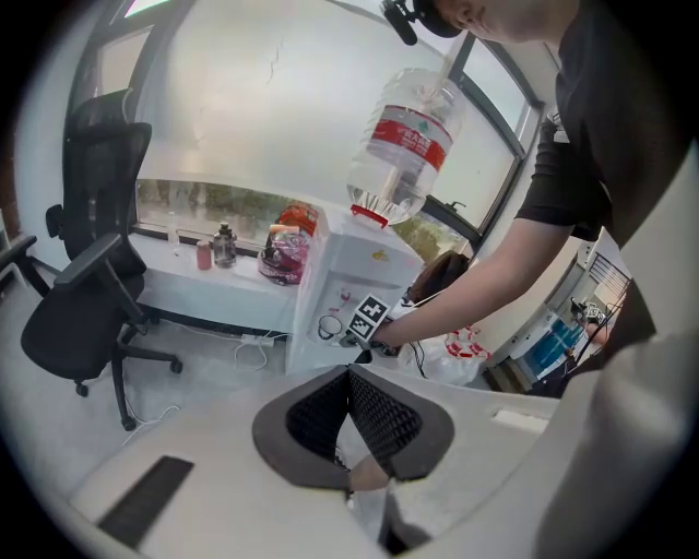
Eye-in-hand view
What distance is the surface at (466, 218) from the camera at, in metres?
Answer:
About 1.109 metres from the camera.
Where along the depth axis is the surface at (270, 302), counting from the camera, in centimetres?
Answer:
Maybe 78.6 centimetres.
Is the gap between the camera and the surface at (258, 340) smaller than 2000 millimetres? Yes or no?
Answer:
yes
